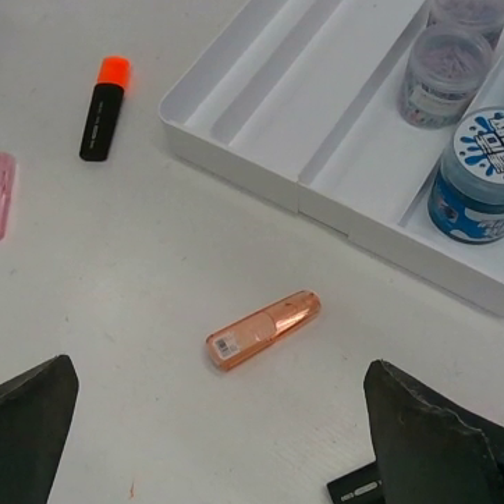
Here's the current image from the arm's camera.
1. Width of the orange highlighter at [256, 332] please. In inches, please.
1.0 in
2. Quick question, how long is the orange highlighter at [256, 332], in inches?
3.4 in
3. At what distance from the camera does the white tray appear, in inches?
18.1 in
